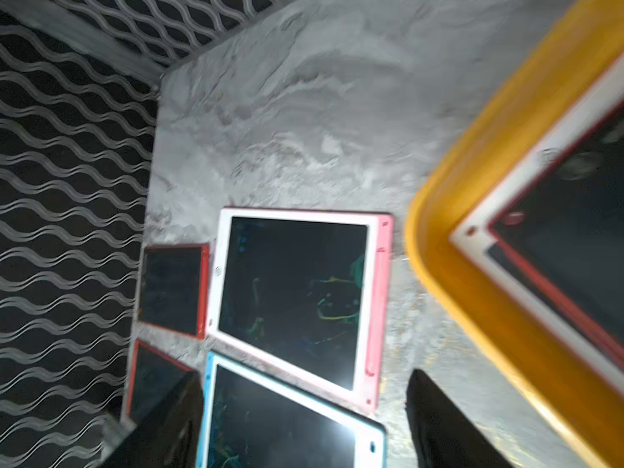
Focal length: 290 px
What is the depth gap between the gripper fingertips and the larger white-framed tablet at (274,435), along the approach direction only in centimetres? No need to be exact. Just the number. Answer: 15
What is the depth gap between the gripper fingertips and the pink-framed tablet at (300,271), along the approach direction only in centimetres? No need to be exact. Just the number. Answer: 24
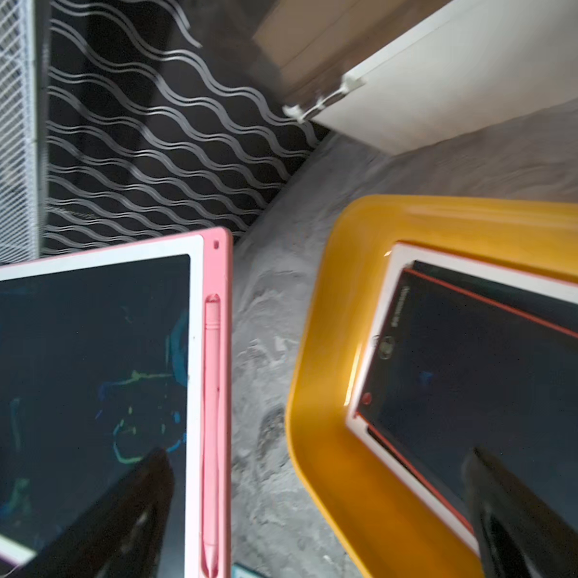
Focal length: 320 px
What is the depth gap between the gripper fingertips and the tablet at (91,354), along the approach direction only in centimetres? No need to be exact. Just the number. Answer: 12
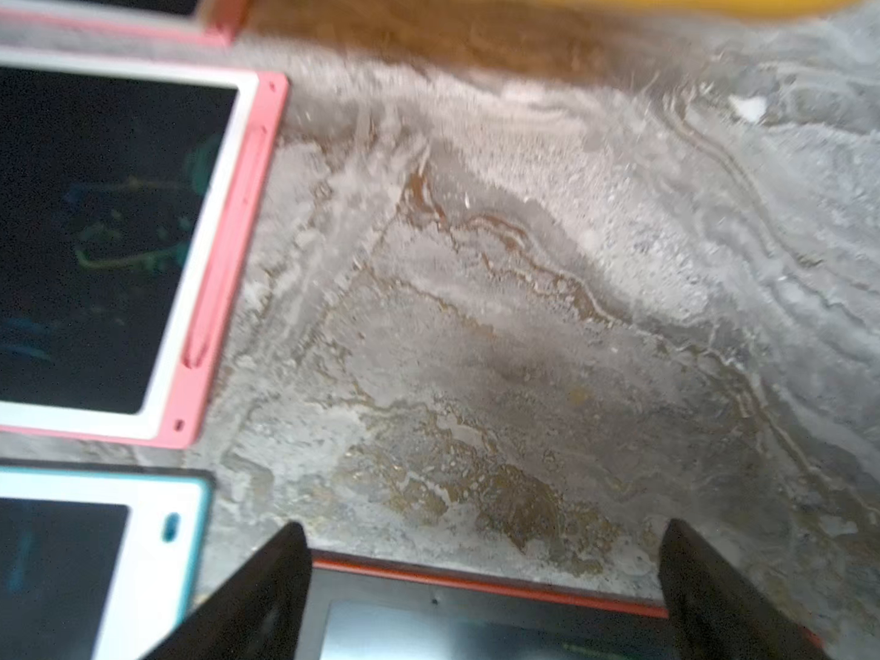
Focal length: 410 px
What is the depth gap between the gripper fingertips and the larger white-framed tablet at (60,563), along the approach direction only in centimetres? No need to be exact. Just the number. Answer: 4
